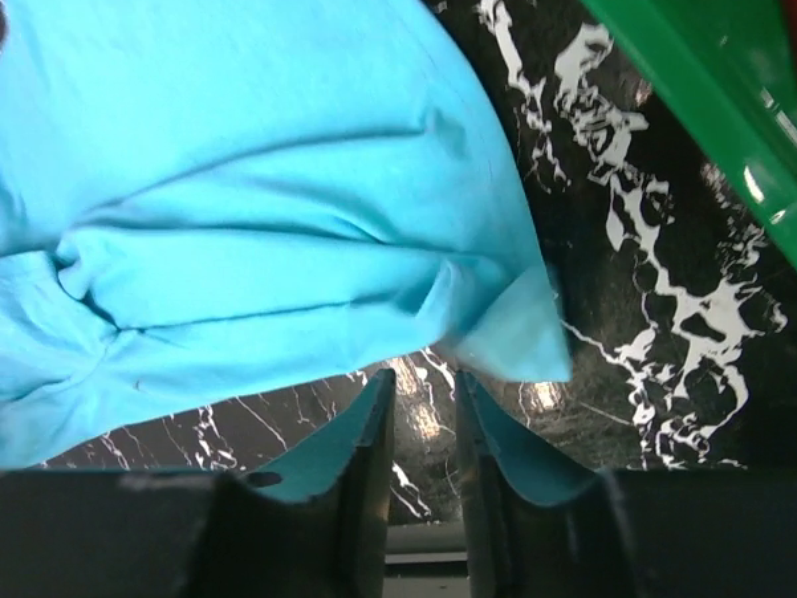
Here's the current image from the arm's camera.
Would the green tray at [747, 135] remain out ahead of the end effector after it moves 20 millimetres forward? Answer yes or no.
Yes
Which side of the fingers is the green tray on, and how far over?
82 millimetres to the right
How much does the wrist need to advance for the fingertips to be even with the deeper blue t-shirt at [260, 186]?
136 millimetres
